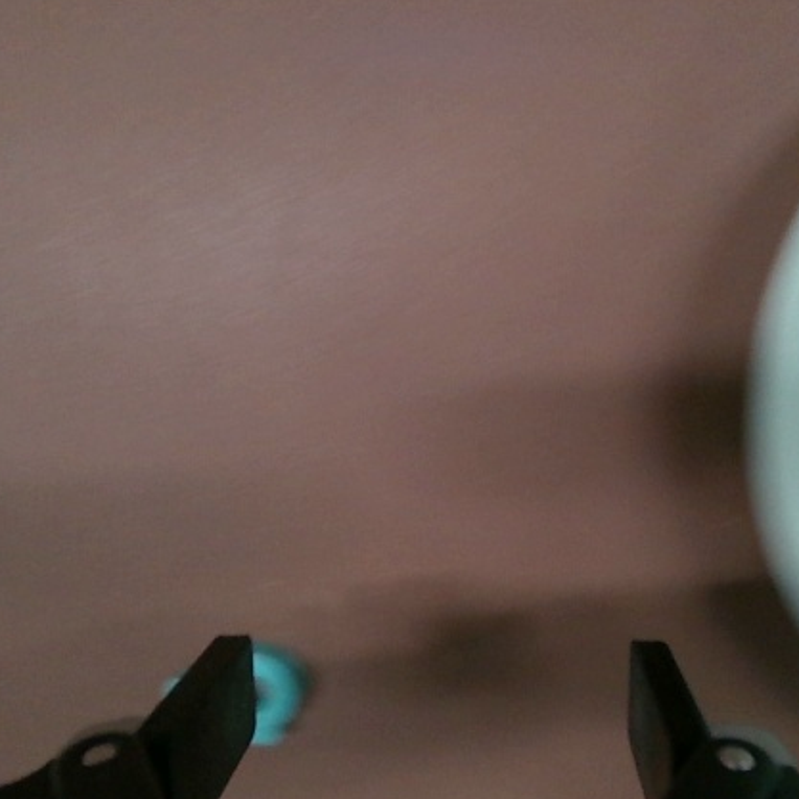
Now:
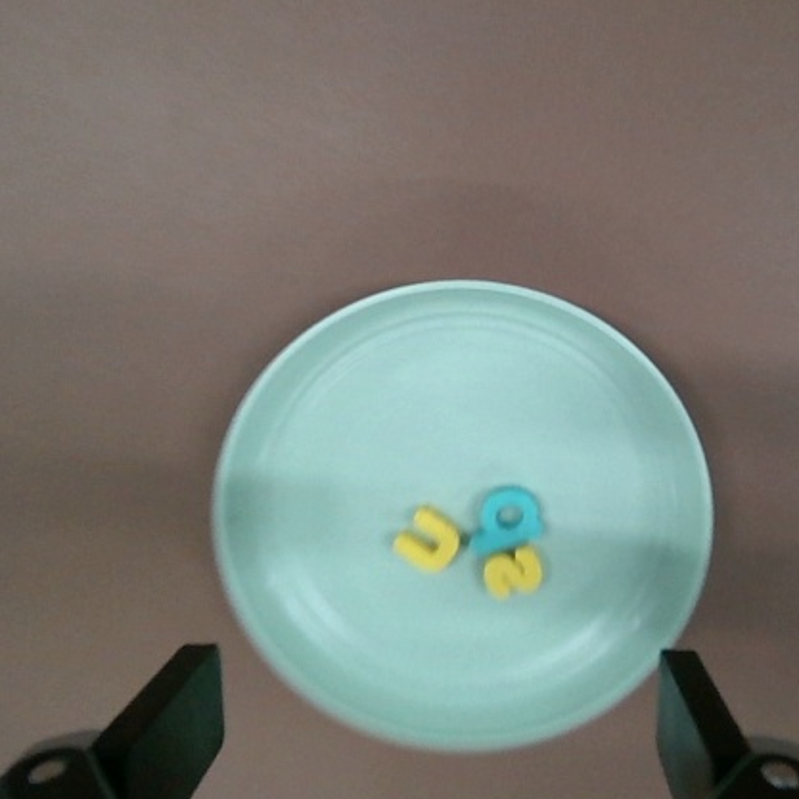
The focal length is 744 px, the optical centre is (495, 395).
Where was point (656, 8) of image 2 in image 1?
out of view
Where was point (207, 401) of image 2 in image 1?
[649, 329]
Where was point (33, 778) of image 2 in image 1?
on the gripper
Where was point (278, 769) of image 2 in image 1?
out of view
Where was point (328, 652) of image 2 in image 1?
out of view
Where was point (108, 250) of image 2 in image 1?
[443, 126]
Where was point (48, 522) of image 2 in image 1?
[425, 602]
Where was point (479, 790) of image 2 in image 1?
out of view
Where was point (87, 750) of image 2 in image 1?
on the gripper
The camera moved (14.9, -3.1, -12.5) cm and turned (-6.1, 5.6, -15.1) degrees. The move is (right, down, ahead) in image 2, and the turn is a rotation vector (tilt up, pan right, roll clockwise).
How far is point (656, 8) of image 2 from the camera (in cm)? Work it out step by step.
Match in image 1: out of view, so can't triangulate
Depth ≈ 28.2 cm
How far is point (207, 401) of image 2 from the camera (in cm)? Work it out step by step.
Match in image 1: (649, 329)
Lens distortion: small
With the camera's turn undone = (649, 329) rotated by (6.1, -5.6, 15.1) degrees = (599, 284)
Parallax in x = 599 − 207 = 392 px
Pixels from centre = 599 − 495 = 104 px
Depth = (focal length × move right − pixels from centre × move ahead) ÷ parallax = (744 × 14.9 − 104 × (-12.5)) ÷ 392 = (11085.6 − (-1300)) ÷ 392 = 12385.6 ÷ 392 = 31.6 cm
